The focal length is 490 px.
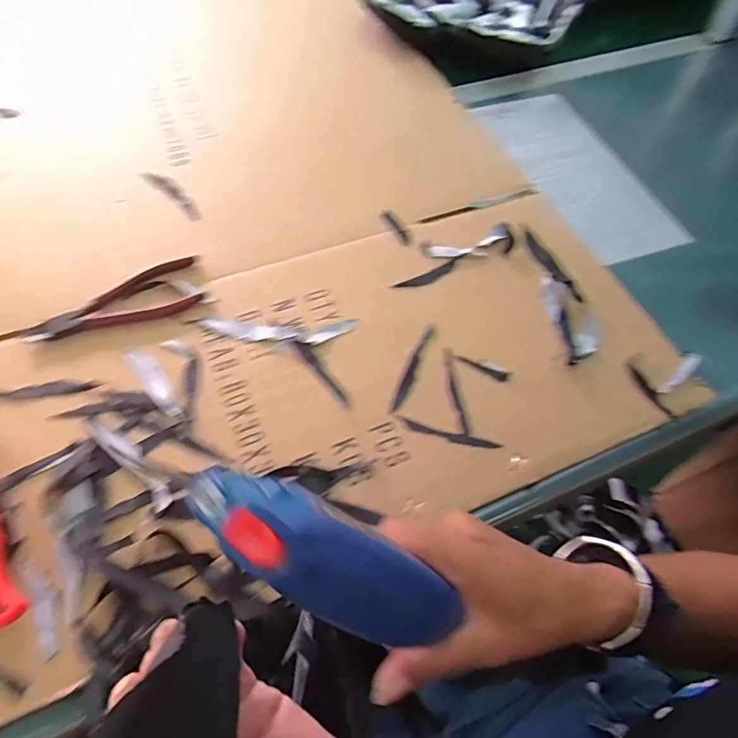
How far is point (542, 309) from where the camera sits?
476 mm

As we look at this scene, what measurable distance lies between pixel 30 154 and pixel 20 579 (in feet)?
1.532

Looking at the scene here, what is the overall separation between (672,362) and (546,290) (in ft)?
0.440

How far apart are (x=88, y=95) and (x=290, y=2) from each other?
1.199 ft

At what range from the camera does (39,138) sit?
1.869 feet

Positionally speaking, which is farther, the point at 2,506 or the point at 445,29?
the point at 445,29

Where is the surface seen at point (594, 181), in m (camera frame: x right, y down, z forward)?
(0.278, -0.231, 0.607)

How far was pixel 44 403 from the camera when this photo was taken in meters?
0.406

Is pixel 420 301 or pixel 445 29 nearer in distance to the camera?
pixel 420 301

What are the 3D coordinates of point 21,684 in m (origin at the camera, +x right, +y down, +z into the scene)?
(-0.219, 0.199, 0.311)

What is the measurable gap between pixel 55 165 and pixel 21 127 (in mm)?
86

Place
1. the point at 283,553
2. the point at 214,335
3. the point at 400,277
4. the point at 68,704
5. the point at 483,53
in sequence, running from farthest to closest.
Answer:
the point at 483,53
the point at 400,277
the point at 214,335
the point at 68,704
the point at 283,553

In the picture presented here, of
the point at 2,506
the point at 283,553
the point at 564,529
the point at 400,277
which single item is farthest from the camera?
the point at 564,529

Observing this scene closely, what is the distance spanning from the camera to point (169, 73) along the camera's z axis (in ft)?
2.253

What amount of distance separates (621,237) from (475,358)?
33.4 cm

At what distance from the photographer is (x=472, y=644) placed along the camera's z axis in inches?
9.39

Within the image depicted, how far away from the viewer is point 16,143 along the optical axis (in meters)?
0.565

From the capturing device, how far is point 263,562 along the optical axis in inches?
7.28

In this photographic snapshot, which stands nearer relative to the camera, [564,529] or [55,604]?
[55,604]

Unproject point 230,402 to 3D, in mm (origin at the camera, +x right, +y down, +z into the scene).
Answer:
(-118, 29, 417)

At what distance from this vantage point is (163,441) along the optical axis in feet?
1.286

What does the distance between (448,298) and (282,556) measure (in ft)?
1.134

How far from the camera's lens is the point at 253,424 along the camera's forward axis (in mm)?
406
